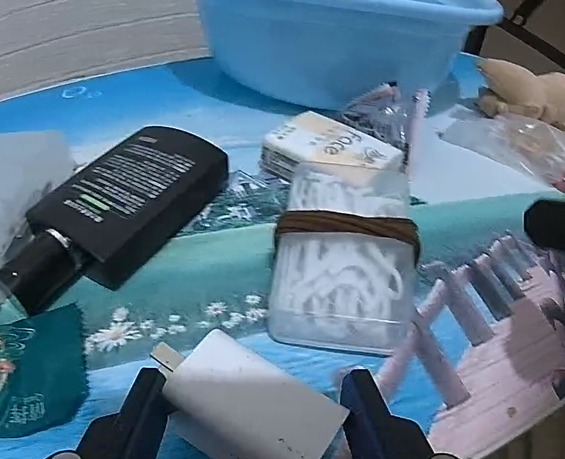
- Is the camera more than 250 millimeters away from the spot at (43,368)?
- no
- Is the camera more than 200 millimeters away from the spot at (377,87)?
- yes
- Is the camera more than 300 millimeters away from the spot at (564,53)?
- yes
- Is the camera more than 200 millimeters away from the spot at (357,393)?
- no
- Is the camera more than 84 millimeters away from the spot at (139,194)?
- yes
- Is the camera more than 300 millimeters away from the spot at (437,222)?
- no
